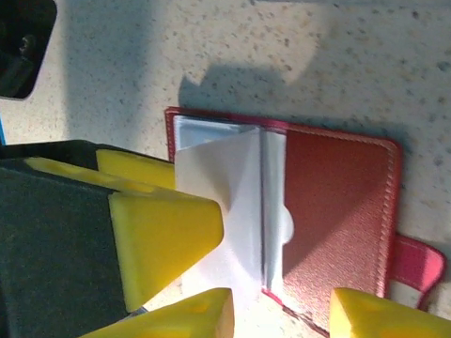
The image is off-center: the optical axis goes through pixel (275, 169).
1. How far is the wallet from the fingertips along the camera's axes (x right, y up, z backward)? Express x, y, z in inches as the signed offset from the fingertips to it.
0.5, 0.9, -3.2
